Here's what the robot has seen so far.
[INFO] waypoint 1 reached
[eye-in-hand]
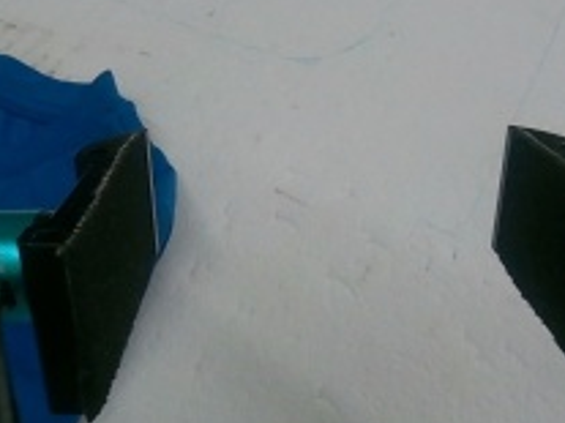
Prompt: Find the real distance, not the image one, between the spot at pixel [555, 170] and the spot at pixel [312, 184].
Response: around 5.1 in

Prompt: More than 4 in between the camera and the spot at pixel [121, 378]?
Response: yes

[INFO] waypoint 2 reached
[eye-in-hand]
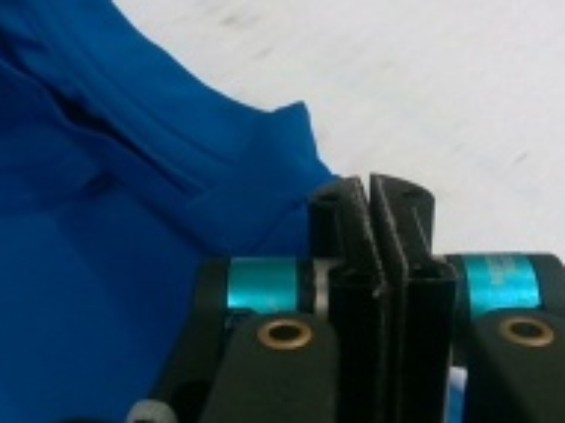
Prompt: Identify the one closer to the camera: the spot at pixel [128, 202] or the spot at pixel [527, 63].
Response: the spot at pixel [128, 202]

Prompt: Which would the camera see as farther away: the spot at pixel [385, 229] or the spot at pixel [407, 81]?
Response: the spot at pixel [407, 81]

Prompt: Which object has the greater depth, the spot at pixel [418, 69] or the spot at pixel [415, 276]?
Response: the spot at pixel [418, 69]

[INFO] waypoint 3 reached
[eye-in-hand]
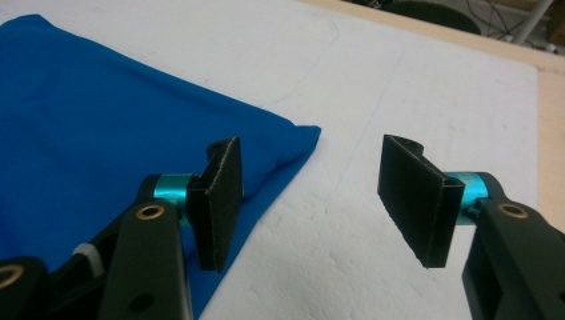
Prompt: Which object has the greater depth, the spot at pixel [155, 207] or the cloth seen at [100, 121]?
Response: the cloth seen at [100, 121]

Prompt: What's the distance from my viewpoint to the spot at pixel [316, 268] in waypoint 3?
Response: around 6.3 in

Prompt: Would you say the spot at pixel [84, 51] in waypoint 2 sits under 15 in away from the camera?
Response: yes

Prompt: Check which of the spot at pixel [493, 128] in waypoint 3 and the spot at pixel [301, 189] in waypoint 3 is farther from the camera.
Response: the spot at pixel [493, 128] in waypoint 3

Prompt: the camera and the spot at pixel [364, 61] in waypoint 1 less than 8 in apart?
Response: no

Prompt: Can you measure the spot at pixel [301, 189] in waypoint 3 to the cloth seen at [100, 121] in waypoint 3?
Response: around 6.5 in

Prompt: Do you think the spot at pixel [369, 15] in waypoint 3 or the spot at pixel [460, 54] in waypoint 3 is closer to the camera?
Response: the spot at pixel [460, 54] in waypoint 3

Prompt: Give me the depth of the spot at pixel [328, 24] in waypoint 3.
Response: around 13.2 in

